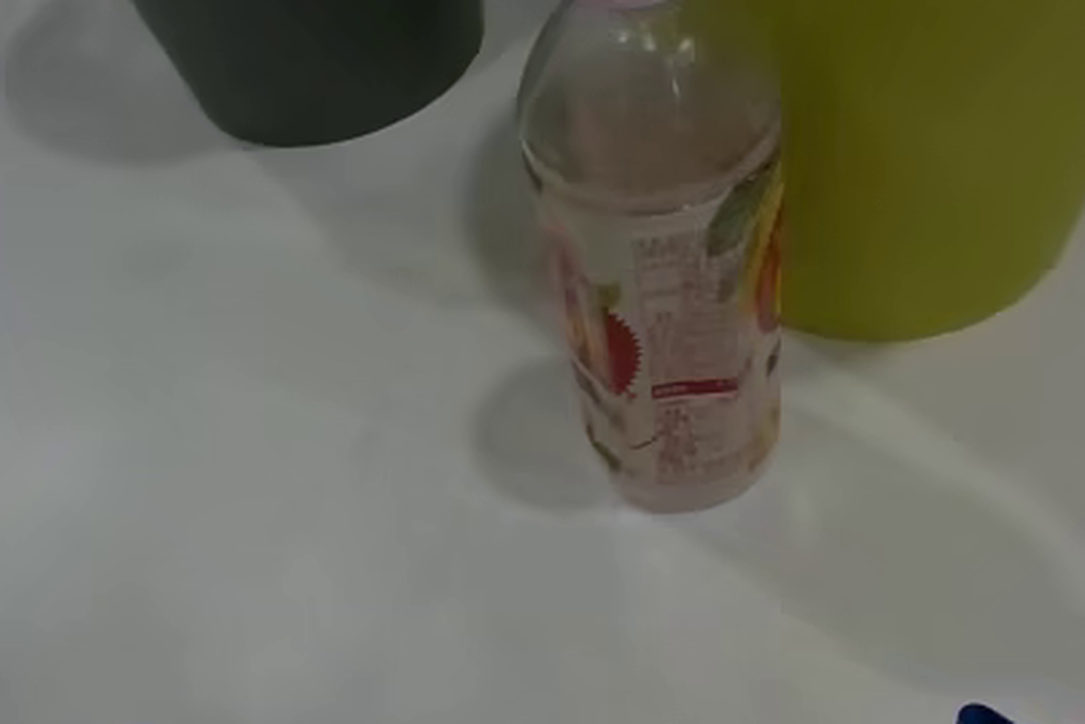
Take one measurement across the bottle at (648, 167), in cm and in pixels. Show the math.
True size ≈ 6.1 cm
Edges: (535, 193), (780, 139)
Size in pixels = √((780 - 535)² + (193 - 139)²) = 251 px
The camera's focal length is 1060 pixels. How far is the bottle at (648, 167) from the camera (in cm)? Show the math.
Depth = focal length × true size / size in pixels = 1060 × 6.1 / 251 = 25.8 cm
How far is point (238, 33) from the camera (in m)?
0.452
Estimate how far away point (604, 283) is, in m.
0.277
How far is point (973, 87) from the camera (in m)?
0.286
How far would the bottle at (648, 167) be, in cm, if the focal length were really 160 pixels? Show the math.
Depth = focal length × true size / size in pixels = 160 × 6.1 / 251 = 3.9 cm
